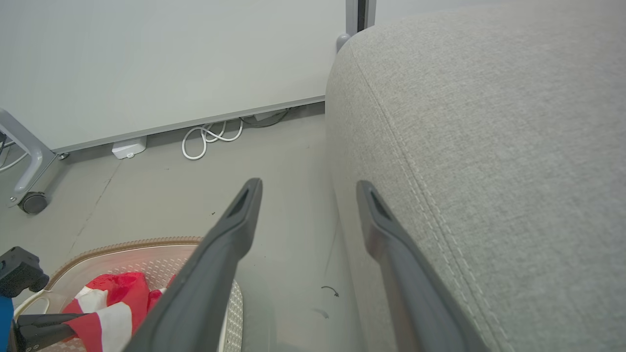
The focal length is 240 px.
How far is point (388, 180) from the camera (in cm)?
18.4
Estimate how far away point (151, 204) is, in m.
0.615
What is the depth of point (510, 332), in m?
0.100
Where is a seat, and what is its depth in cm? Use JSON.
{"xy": [489, 146], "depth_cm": 14.9}
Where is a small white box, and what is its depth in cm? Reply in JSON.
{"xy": [128, 148], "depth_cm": 74.5}
